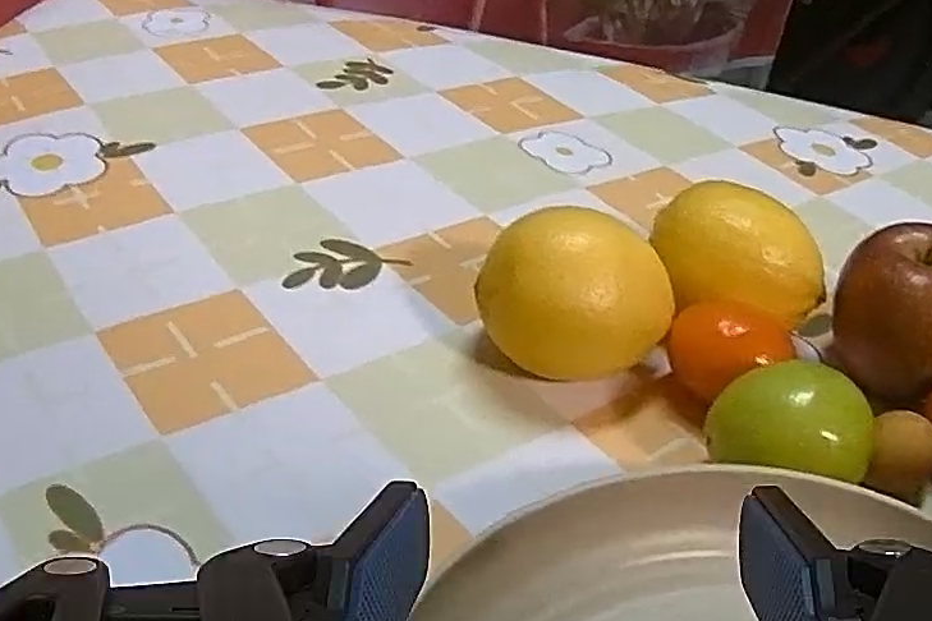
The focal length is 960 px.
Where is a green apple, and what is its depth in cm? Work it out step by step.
Position in the image: (793, 417)
Opposite edges: (712, 404), (873, 428)
Size in the image = √((873 - 712)² + (428 - 404)²) = 163 px
Real size ≈ 4.8 cm
Depth = focal length × real size / size in the image = 960 × 4.8 / 163 = 28.3 cm
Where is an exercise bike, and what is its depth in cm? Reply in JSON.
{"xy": [886, 36], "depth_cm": 142.0}
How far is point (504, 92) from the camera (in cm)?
49.5
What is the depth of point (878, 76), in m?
1.455
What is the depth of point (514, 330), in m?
0.290
